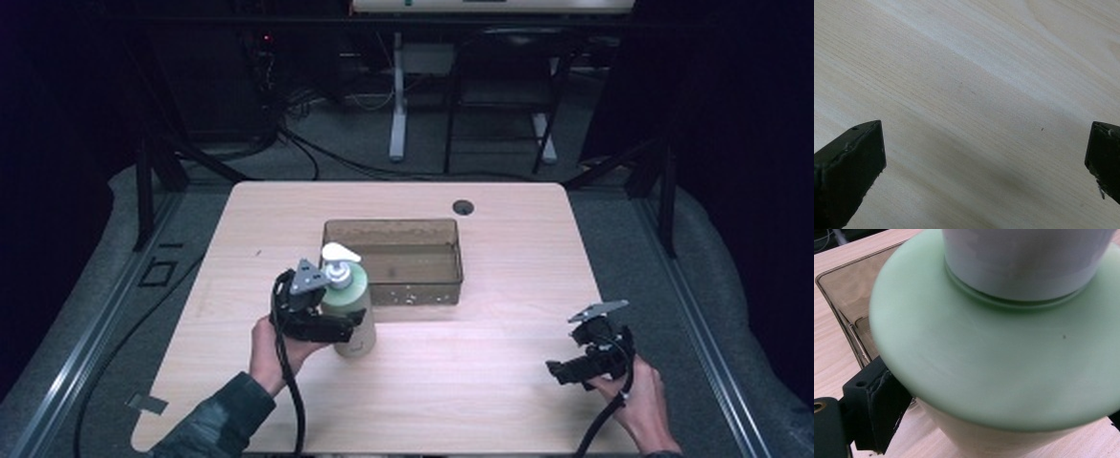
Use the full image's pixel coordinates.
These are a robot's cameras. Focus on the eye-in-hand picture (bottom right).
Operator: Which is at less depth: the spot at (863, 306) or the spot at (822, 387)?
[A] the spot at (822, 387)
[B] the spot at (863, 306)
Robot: A
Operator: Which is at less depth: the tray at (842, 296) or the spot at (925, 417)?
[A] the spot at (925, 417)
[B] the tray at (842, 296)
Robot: A
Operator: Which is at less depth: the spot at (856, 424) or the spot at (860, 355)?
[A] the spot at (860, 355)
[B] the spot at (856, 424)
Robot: B
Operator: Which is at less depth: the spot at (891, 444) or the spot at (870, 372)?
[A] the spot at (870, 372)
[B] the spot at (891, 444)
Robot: A
